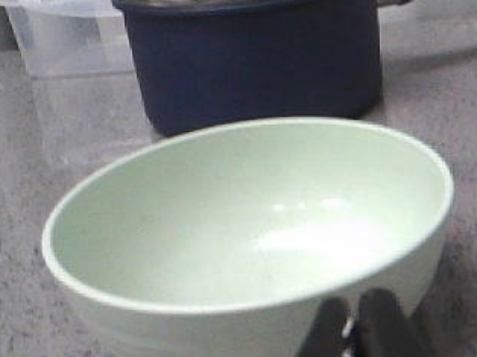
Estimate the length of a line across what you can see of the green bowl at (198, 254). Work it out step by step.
True size ≈ 13.0 cm
Edges: (93, 332), (424, 145)
Apparent size = sqrt((424 - 93)^2 + (332 - 145)^2) = 380 px
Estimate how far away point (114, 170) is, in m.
0.287
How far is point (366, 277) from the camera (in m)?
0.202
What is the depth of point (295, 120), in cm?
31.5
